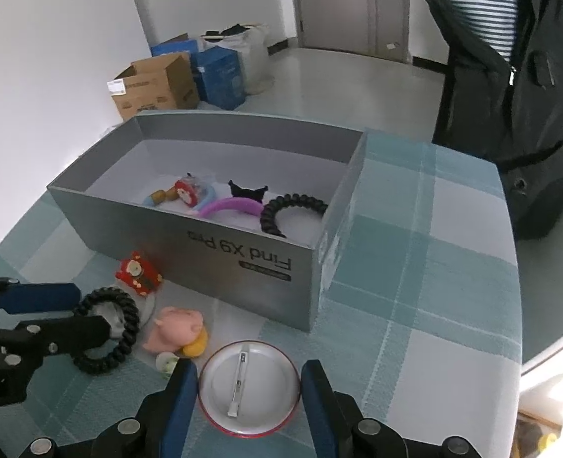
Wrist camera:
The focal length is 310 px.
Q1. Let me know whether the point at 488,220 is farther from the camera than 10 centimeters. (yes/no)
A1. yes

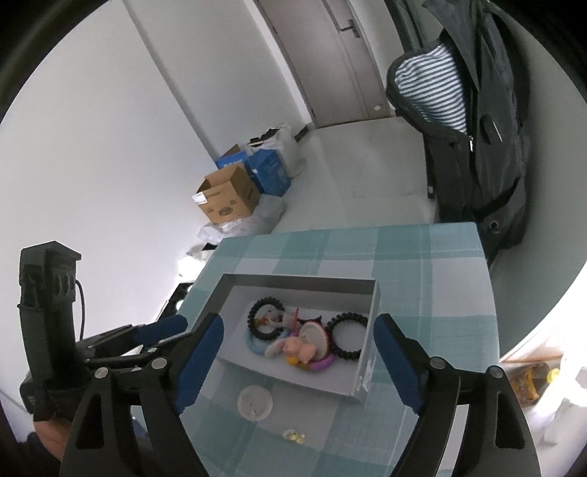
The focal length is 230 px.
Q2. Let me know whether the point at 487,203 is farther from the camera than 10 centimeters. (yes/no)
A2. yes

